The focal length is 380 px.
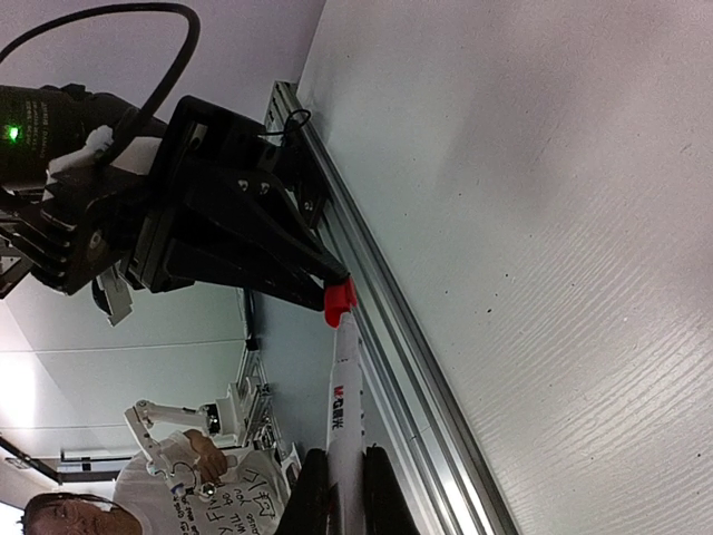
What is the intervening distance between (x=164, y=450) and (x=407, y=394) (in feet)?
2.873

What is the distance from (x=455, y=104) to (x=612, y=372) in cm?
22.9

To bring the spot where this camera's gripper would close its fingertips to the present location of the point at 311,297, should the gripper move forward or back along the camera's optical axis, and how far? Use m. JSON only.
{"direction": "forward", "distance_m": 0.080}

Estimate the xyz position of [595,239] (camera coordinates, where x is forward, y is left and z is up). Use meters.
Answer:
(0.188, -0.140, 0.017)

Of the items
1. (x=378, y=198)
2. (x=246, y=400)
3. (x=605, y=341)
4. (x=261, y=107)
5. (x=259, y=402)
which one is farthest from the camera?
(x=246, y=400)

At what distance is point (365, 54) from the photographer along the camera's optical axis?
0.404m

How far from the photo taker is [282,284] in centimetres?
17.2

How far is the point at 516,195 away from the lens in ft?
0.785

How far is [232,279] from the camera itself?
170 mm

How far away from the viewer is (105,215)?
0.107 m

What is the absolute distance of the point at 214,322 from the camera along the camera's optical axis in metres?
1.642

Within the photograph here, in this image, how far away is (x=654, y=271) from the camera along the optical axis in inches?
6.10

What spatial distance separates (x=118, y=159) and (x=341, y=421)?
0.130 metres

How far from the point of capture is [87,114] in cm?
16.9

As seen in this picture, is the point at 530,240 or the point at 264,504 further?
the point at 264,504

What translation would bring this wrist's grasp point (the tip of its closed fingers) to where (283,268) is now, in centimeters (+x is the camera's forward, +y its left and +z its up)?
(8.2, 3.2, 5.1)

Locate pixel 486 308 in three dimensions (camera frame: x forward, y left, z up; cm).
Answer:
(26.9, -10.1, -2.9)

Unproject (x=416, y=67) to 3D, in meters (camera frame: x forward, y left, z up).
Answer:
(0.324, -0.063, 0.188)

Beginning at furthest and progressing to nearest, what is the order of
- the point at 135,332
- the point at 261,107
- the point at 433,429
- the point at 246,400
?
the point at 135,332 → the point at 246,400 → the point at 261,107 → the point at 433,429

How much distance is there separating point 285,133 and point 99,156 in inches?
19.12

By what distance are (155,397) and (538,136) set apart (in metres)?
2.339

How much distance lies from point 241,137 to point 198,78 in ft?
1.587

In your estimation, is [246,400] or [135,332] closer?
[246,400]

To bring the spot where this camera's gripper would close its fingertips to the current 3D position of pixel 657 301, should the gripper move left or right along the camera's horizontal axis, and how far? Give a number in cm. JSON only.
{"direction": "right", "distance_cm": 15.6}

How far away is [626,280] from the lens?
17.0cm

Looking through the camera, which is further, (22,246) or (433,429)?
(433,429)

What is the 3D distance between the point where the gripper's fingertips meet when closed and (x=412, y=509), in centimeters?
30.9
